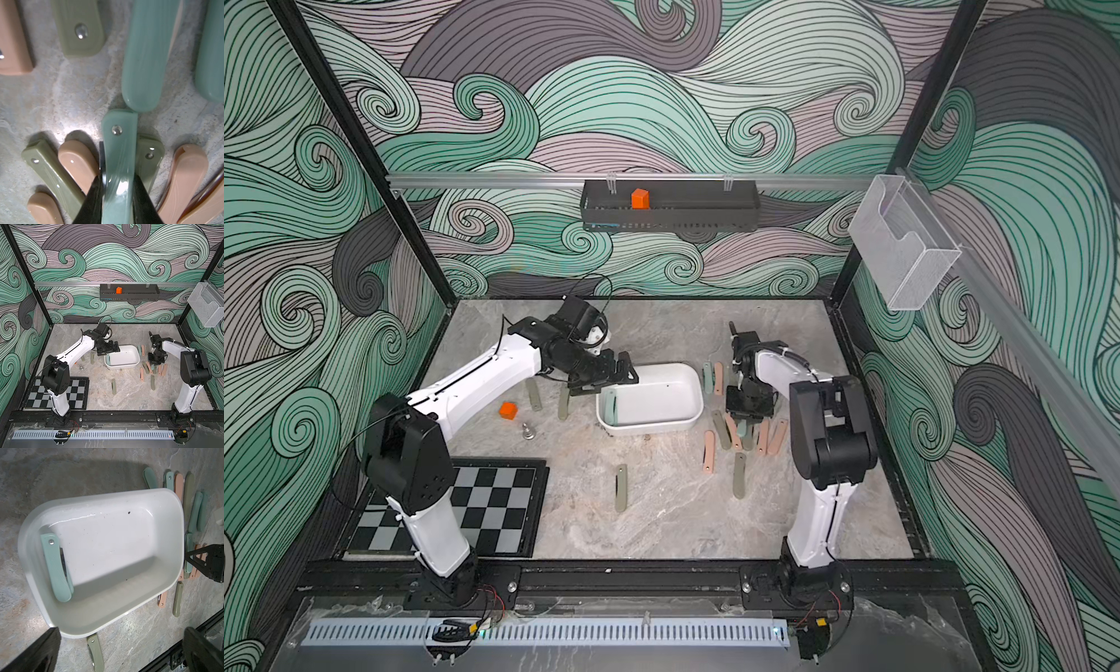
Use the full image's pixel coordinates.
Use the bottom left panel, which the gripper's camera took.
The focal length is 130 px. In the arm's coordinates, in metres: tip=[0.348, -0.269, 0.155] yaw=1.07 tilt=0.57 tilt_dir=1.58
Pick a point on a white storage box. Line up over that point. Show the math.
White storage box: at (166, 555)
Spot straight below the gripper: (79, 578)
Offset right in the image ≈ 0.171 m
Offset up in the image ≈ 0.027 m
Image right, in the arm's axes = (cos(yaw), sin(yaw)) = (cos(1.07), sin(1.07)) = (0.480, 0.877)
Image up, in the arm's axes = (-sin(yaw), cos(yaw)) = (-0.877, 0.480)
Move = offset right × image right + offset up × image up = 0.171 × (0.480, 0.877) + 0.027 × (-0.877, 0.480) = (0.058, 0.163) m
Target = tip + move = (0.348, -0.269) + (0.058, 0.163) = (0.406, -0.106) m
Distance to move = √(0.058² + 0.163²) = 0.173 m
Lined up before moving (within 0.02 m)? 0.173 ≥ 0.02, so no
